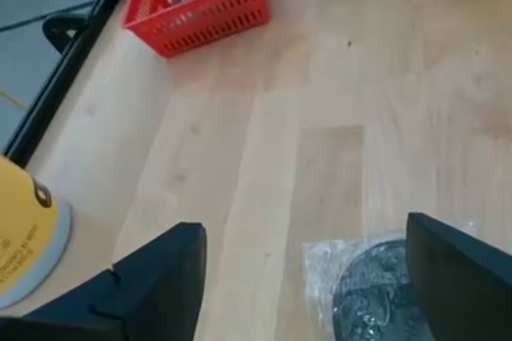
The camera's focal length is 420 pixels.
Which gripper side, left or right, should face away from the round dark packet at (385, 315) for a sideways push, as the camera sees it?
left
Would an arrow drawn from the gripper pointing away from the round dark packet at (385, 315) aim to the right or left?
left
